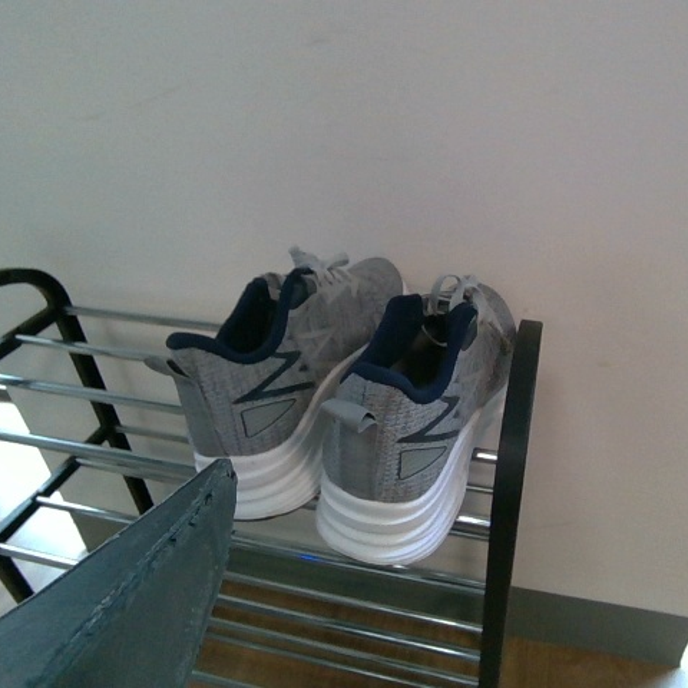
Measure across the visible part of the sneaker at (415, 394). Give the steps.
Actual span ≈ 19.5 cm
Endpoints: (352, 557), (461, 278)
Apparent span = √((461 − 352)² + (557 − 278)²) = 300 px
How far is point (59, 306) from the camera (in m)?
0.58
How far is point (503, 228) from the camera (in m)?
0.49
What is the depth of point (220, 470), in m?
0.09
